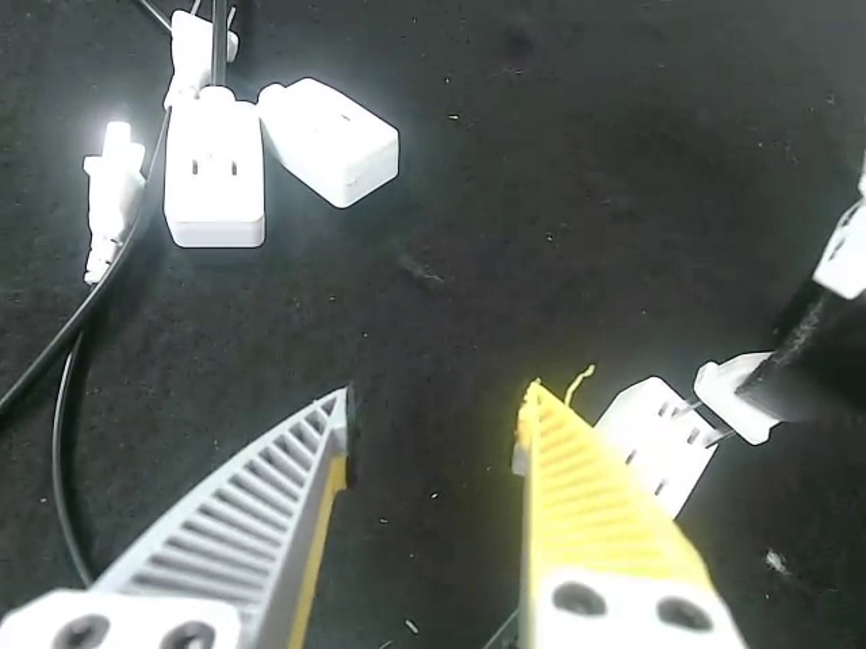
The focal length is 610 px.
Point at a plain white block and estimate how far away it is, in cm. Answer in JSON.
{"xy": [332, 142], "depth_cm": 21.6}
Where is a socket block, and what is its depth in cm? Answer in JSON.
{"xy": [656, 433], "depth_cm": 18.7}
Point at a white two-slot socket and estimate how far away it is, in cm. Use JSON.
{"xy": [214, 162], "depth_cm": 21.0}
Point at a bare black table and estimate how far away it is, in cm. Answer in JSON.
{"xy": [541, 203], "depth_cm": 25.2}
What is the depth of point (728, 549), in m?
0.193
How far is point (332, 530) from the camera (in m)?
0.178
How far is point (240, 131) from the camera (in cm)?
21.8
